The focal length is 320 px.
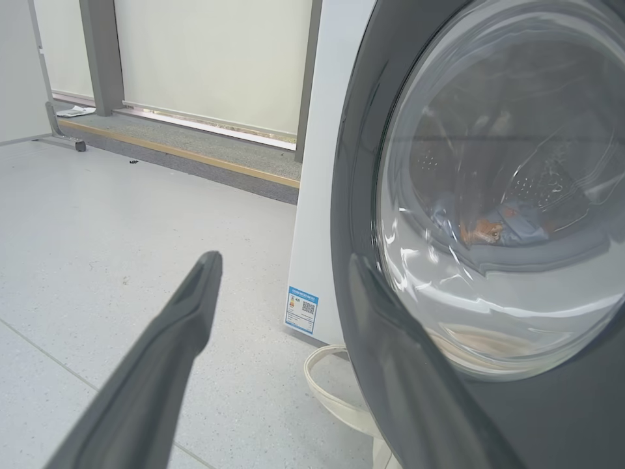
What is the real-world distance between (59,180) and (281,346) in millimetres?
1275

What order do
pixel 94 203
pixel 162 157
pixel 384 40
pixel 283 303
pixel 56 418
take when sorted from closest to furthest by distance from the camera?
1. pixel 384 40
2. pixel 56 418
3. pixel 283 303
4. pixel 94 203
5. pixel 162 157

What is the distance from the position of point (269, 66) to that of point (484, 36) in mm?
1287

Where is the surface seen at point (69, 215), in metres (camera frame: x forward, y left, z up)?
(1.058, 0.858, 0.064)

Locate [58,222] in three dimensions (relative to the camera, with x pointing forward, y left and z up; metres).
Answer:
(1.015, 0.864, 0.040)

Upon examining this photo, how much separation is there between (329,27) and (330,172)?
0.657 feet

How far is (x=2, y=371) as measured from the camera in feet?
1.836

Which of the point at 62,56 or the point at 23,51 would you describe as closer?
the point at 23,51

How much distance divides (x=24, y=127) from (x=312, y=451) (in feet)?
6.496

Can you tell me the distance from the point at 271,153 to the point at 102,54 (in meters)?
1.132

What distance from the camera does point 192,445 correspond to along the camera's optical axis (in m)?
0.510

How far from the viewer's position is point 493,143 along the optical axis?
451 mm

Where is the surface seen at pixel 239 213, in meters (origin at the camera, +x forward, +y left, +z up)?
(1.224, 0.286, 0.081)

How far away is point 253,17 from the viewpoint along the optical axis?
1.380m

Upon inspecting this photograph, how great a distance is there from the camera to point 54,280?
0.786m

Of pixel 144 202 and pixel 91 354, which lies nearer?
pixel 91 354

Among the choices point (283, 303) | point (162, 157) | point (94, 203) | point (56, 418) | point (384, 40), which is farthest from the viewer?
point (162, 157)

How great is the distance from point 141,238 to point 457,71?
0.973 m

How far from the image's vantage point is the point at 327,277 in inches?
24.14

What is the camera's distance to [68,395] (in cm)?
54.6

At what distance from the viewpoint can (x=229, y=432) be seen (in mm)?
536

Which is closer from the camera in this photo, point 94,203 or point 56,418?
point 56,418

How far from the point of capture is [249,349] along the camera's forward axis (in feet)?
2.272
